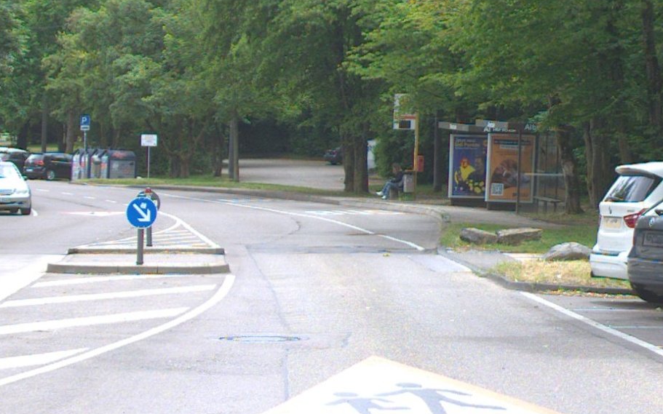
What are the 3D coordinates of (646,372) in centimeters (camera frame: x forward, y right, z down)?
(1825, 231, 121)

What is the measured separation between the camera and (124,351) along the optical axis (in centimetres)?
1974

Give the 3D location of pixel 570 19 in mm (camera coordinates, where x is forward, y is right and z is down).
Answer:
(49825, 4792, -3731)

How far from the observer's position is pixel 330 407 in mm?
15527

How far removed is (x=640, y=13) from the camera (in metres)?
52.7

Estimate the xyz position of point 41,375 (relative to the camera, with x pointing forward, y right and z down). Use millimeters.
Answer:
(17375, -2011, 1163)

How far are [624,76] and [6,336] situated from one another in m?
32.4

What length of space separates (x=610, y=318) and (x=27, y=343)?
6566 mm

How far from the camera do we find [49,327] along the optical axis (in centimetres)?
2237

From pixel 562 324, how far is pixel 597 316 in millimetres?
1322

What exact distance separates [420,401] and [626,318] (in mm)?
9107

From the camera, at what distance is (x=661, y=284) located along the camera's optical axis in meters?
24.2

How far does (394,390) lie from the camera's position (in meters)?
16.6

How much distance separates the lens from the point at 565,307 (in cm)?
2633

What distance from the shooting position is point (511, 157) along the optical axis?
6833 centimetres

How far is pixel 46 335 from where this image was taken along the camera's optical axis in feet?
70.1
